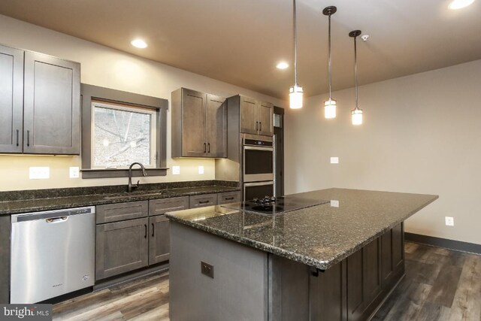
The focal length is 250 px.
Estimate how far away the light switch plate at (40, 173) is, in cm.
241.6
